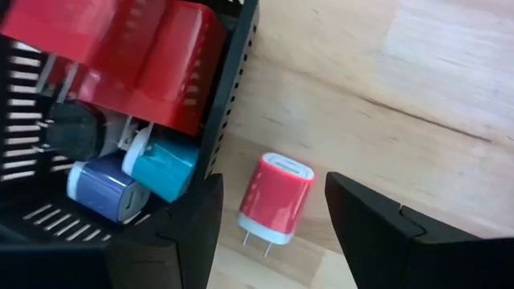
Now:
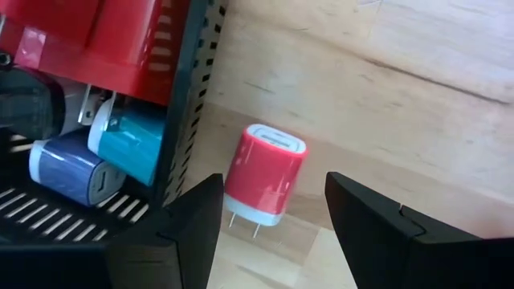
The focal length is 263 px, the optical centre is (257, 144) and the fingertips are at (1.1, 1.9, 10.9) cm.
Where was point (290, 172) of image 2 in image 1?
[299, 195]
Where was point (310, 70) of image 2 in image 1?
[318, 107]
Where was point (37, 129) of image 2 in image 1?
[81, 152]
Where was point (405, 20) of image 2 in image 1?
[398, 68]
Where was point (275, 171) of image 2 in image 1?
[286, 194]
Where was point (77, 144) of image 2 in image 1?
[111, 166]
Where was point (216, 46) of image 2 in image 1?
[238, 85]
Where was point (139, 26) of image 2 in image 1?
[180, 68]
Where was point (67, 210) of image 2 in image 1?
[97, 226]
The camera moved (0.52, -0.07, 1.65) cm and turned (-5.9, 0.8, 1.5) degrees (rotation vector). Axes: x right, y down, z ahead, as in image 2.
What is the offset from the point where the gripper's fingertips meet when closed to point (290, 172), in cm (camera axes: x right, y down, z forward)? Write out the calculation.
Same point in image 1: (299, 195)
Lens distortion: small
Corrected for the turn = (299, 195) rotated by (5.9, -0.8, -1.5) degrees = (296, 166)
Disparity in x = 296 - 290 = 6 px, too small to triangulate
Depth ≈ 10.8 cm
Right of the camera = (x - centre x) × depth / focal length = (290 - 257) × 10.8 / 263 = 1.4 cm
Down from the camera = (y - centre y) × depth / focal length = (172 - 144) × 10.8 / 263 = 1.1 cm
Offset = (right, down, depth) - fingertips = (1.4, 1.1, 10.8) - (1.1, 1.9, 10.9) = (0.3, -0.8, -0.1) cm
Between the fingers? yes
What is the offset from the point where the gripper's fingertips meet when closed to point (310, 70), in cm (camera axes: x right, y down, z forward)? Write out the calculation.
Same point in image 1: (318, 107)
Lens distortion: small
Corrected for the turn = (318, 107) rotated by (5.9, -0.8, -1.5) degrees = (314, 77)
Disparity in y = 77 - 70 = 7 px, too small to triangulate
Depth ≈ 11.7 cm
Right of the camera = (x - centre x) × depth / focal length = (310 - 257) × 11.7 / 263 = 2.4 cm
Down from the camera = (y - centre y) × depth / focal length = (70 - 144) × 11.7 / 263 = -3.3 cm
Offset = (right, down, depth) - fingertips = (2.4, -3.3, 11.7) - (1.1, 1.9, 10.9) = (1.3, -5.2, 0.8) cm
Between the fingers? no
